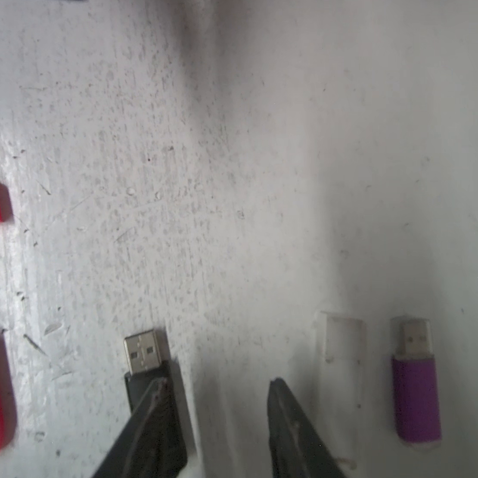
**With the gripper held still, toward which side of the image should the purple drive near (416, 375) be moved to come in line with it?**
left

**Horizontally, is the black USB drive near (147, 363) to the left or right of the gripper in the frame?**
left

